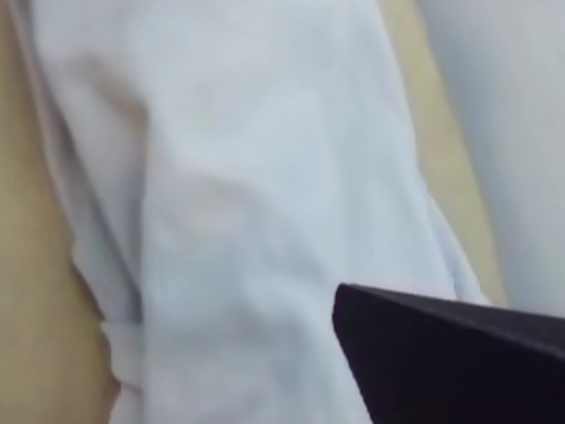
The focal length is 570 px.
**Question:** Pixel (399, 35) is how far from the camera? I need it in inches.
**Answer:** roughly 14.6 in

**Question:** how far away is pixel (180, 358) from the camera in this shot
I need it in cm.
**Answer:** roughly 15.2 cm

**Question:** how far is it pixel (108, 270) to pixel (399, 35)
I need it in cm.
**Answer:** roughly 27.0 cm

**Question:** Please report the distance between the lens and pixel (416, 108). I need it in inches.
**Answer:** roughly 14.3 in

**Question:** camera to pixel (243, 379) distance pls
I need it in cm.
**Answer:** roughly 15.4 cm

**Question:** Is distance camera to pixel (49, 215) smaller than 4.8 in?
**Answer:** no

